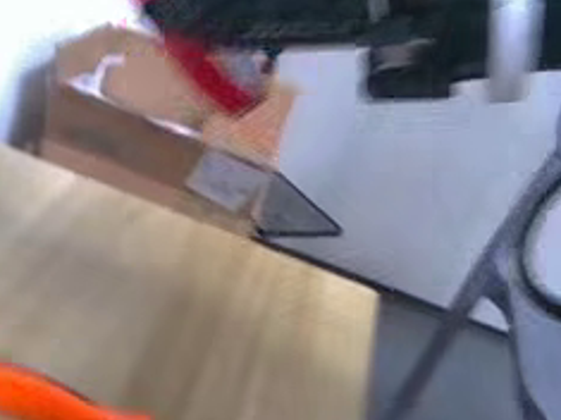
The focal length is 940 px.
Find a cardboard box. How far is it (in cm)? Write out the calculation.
Pixel: (125, 120)
Edge pixels: (50, 82), (274, 164)
Span in the image = √((274 - 50)² + (164 - 82)²) = 239 px
Actual span ≈ 26.9 cm
Distance = focal length · actual span / span in the image = 940 · 26.9 / 239 = 105.8 cm
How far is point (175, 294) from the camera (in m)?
0.483
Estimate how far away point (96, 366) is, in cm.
41.2
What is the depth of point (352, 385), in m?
0.455
